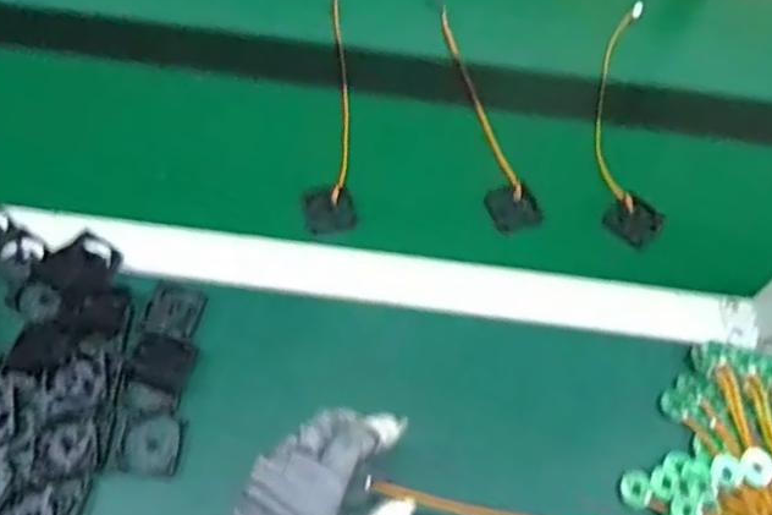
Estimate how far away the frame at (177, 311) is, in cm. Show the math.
Edges: (145, 305), (202, 317)
Actual span ≈ 4.4 cm
Span in pixels = √((202 − 145)² + (317 − 305)²) = 58 px
Focal length ≈ 720 px
Distance = focal length × actual span / span in pixels = 720 × 4.4 / 58 = 54.6 cm
